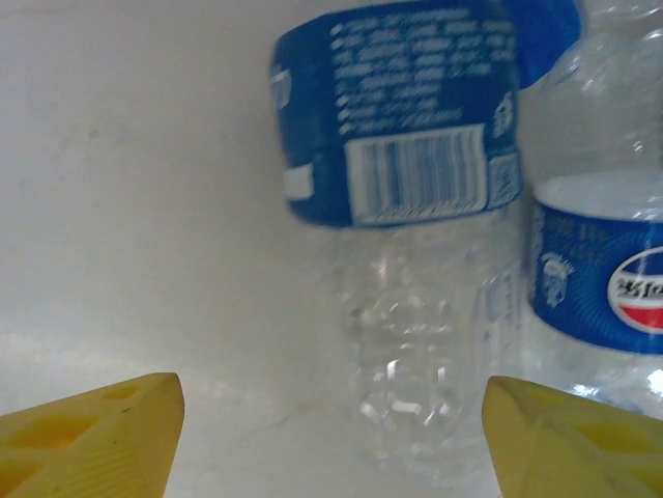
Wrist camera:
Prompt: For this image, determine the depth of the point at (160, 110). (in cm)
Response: Somewhere near 13.3 cm.

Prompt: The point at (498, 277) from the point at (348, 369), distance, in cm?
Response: ~7.0 cm

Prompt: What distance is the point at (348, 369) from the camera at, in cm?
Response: I'd say 16.3 cm.

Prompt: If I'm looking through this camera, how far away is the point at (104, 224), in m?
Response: 0.138 m or so.

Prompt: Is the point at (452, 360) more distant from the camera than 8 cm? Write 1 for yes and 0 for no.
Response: 1

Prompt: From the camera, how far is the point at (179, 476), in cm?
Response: Around 16.4 cm.

